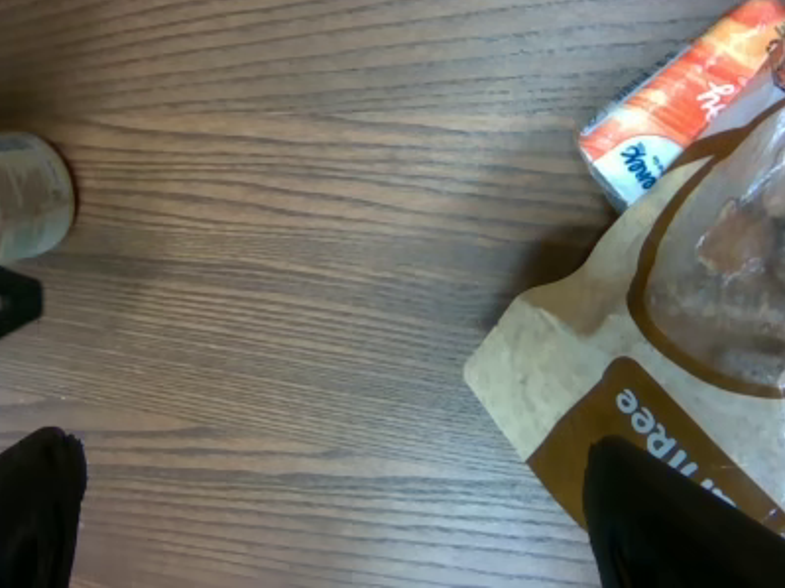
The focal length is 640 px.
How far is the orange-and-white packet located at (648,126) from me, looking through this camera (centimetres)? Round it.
22 cm
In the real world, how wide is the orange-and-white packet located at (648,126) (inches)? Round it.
1 in
